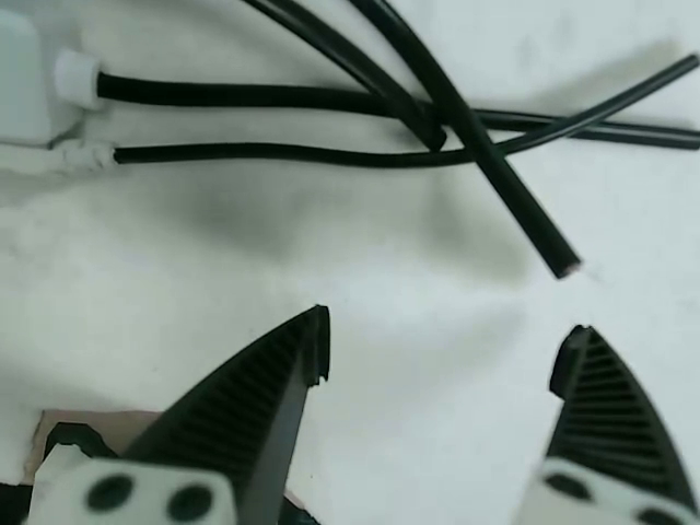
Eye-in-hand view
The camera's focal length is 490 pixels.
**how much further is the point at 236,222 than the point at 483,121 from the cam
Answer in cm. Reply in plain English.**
Something like 2.3 centimeters.

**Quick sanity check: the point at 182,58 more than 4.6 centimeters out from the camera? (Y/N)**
Y

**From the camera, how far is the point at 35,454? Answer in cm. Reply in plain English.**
The camera is 21.3 centimeters from the point at 35,454.

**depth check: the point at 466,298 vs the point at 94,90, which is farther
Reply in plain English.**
Probably the point at 466,298.

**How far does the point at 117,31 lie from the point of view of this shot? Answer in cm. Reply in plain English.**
The camera is 11.2 centimeters from the point at 117,31.

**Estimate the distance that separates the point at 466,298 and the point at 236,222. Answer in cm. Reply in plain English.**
It's about 6.7 centimeters.

